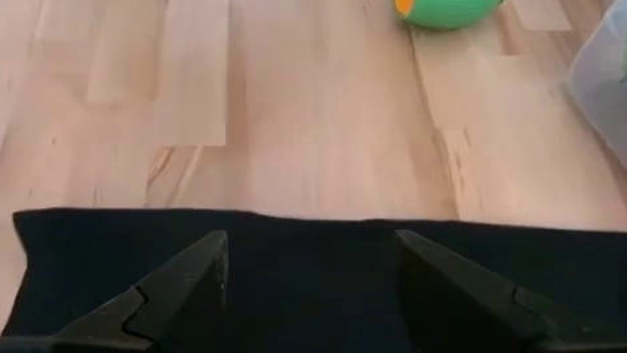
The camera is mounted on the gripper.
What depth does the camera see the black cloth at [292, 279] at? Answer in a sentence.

From the viewpoint of this photo, the black cloth at [292, 279] is 219 millimetres away.

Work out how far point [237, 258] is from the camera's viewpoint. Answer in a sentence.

Seen from the camera, point [237, 258] lies at a depth of 215 millimetres.

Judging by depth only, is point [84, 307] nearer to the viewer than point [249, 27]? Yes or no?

Yes.

